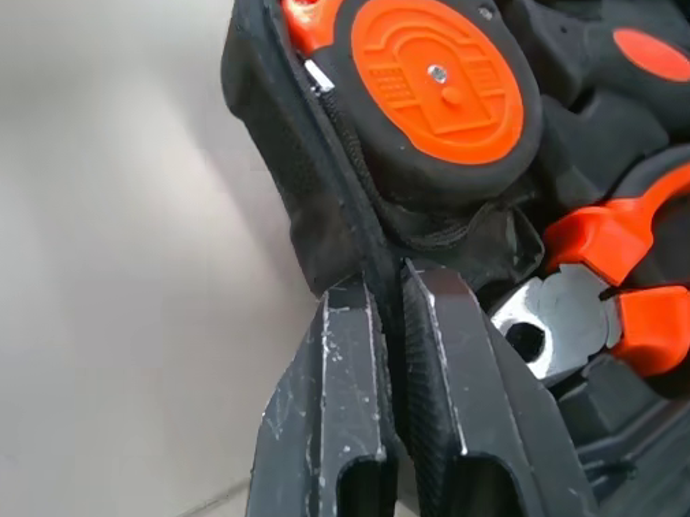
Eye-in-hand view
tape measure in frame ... True.
